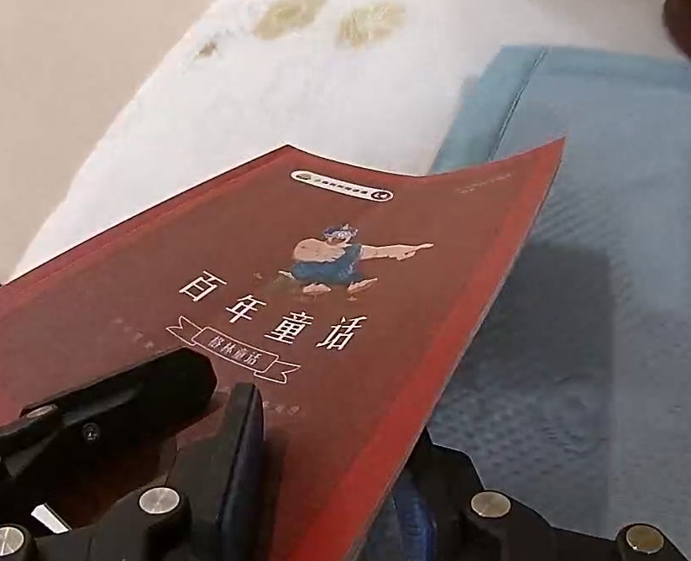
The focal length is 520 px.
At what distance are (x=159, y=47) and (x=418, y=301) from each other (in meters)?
1.421

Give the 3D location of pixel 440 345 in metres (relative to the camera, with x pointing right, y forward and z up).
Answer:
(0.025, 0.132, -0.017)

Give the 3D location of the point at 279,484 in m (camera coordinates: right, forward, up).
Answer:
(-0.014, 0.103, -0.043)

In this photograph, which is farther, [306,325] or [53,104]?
[53,104]

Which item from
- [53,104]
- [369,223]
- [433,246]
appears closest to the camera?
[433,246]

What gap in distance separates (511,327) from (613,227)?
0.242 feet

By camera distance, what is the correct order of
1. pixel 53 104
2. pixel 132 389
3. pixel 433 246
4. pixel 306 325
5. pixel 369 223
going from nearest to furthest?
1. pixel 132 389
2. pixel 306 325
3. pixel 433 246
4. pixel 369 223
5. pixel 53 104

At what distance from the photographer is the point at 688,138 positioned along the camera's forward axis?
23.4 centimetres

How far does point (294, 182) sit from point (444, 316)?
0.131 m

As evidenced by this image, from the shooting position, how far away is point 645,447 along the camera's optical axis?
179mm

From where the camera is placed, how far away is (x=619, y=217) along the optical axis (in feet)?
0.761

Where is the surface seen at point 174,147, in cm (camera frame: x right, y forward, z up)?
(-15.2, 43.3, 11.8)

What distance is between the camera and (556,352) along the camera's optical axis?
0.215 metres

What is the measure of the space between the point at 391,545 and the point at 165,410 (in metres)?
0.125

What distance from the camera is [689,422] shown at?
6.88 inches

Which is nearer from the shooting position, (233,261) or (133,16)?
(233,261)

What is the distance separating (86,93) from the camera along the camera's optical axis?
1.145 m

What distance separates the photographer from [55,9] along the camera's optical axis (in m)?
1.008

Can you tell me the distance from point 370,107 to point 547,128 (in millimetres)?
134

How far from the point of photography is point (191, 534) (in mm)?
72

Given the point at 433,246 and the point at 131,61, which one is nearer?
the point at 433,246

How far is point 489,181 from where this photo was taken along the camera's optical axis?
210 mm

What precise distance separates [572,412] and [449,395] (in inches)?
2.20
